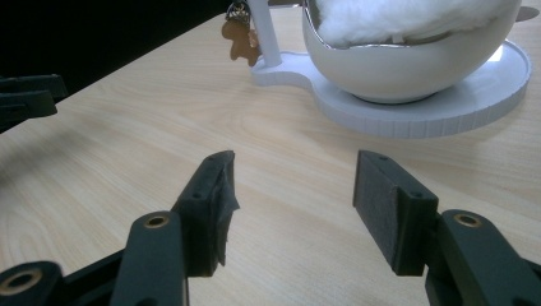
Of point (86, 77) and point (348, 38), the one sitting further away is point (86, 77).
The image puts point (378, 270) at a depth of 13.5 cm.
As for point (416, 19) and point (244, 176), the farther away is point (244, 176).
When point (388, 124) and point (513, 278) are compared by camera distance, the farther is point (388, 124).
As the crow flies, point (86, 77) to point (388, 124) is 70.6 cm.
